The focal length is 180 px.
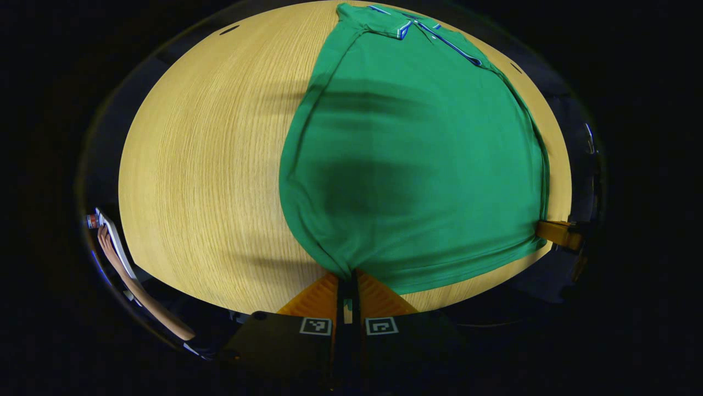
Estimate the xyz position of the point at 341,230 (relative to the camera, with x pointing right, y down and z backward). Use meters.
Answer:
(-0.006, 0.026, -0.140)

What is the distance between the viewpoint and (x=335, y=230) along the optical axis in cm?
14.0

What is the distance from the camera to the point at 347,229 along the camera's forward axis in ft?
0.46

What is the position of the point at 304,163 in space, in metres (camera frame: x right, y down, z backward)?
(-0.036, -0.035, -0.134)

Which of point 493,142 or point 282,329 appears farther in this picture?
point 493,142

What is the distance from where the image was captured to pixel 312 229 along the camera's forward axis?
0.453 ft

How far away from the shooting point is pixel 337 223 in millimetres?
140

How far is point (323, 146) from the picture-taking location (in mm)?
133

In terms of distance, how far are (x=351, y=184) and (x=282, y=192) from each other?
5.4 centimetres

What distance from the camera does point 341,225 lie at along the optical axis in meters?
0.14

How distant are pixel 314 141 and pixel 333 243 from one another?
96 mm

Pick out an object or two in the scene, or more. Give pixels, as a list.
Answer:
- green polo shirt (417, 165)
- wooden table (209, 165)

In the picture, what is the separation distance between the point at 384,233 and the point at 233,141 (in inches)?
6.89

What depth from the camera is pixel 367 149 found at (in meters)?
0.13

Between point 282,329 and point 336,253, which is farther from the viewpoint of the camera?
point 336,253

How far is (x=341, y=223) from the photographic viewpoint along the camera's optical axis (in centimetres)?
14.0

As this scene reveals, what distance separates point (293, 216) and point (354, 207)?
49mm
